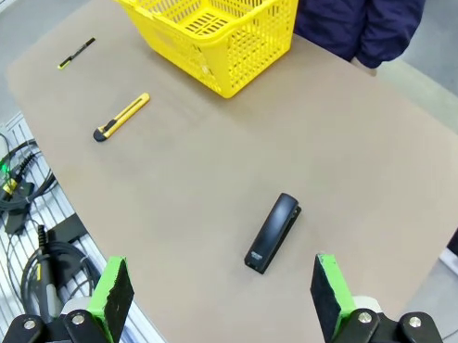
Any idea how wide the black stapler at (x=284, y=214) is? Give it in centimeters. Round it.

About 4 centimeters.

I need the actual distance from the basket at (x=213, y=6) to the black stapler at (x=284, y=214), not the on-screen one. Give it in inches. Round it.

About 23 inches.

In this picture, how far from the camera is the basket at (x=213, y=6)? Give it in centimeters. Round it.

About 79 centimeters.

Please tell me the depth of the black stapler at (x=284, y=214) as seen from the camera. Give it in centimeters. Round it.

About 46 centimeters.

